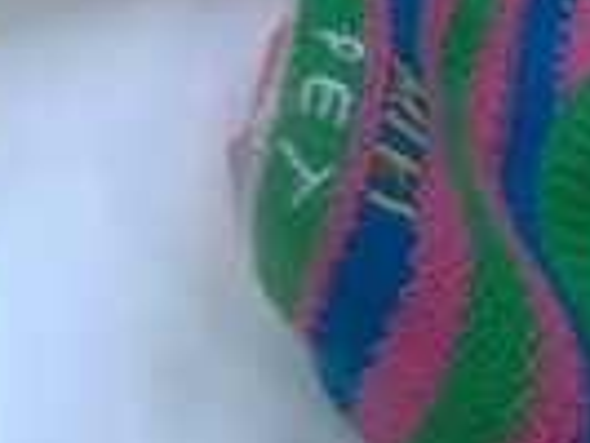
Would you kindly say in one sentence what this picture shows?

The picture shows a close-up of a colourful striped knitted item, which looks like a sock, against a whitish background.

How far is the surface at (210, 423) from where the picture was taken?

In camera coordinates, the surface at (210, 423) has a depth of 22.8 centimetres.

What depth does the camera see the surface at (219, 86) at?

Looking through the camera, the surface at (219, 86) is about 26.9 centimetres away.

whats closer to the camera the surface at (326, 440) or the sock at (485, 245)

Of the sock at (485, 245) and the surface at (326, 440), the one nearer the lens is the sock at (485, 245).

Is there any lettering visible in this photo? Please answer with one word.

Yes

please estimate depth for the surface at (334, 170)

The estimated depth of the surface at (334, 170) from the camera is 17.9 centimetres.

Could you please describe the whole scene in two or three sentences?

A knitted item with wavy pink, green and blue stripes fills the right side of the photo, resting against a plain, pale background. White letters are worked into a green stripe and yellow letters into a blue stripe. The image is somewhat blurry, and the left side is mostly empty.

